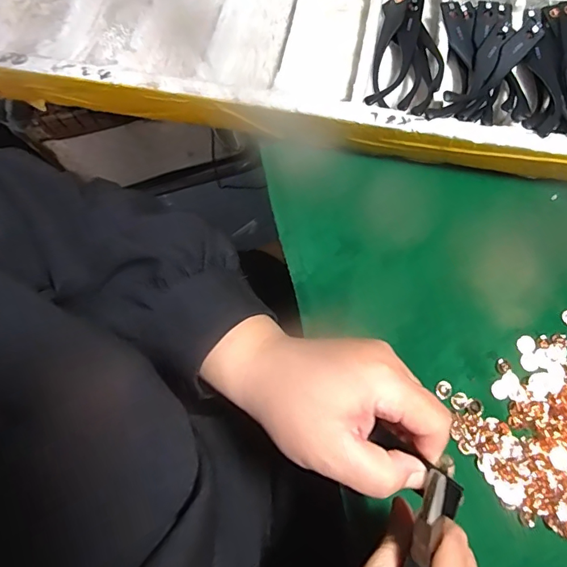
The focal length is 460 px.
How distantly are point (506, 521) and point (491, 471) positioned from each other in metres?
0.033

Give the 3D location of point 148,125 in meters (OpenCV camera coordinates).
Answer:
(-0.286, -0.356, 1.039)

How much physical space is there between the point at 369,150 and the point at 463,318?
162mm

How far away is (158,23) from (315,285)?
292 millimetres

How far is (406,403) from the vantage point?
24.3 centimetres

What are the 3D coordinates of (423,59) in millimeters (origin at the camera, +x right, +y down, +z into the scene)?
(125, -200, 364)

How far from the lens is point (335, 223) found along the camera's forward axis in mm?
384

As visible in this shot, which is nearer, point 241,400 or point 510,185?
point 241,400

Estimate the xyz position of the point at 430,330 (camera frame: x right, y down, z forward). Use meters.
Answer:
(0.122, 0.036, 0.367)

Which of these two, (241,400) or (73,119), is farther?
(73,119)

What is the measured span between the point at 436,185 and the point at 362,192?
67 mm

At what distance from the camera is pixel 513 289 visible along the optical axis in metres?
0.359

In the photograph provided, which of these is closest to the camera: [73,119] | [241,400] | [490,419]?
[241,400]

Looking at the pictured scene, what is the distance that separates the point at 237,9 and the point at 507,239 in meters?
0.327

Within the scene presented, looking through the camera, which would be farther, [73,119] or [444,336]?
[73,119]

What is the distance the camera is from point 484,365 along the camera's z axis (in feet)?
1.163

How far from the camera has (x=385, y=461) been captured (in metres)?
0.242

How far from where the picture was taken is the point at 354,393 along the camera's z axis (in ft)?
0.801

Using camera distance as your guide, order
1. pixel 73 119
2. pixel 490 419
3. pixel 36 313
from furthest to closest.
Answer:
pixel 73 119 → pixel 490 419 → pixel 36 313

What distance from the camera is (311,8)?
0.387 meters

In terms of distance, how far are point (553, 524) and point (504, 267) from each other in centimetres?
18.4

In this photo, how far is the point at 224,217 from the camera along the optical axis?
1.221 metres

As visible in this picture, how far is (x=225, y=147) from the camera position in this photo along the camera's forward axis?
112.2 centimetres
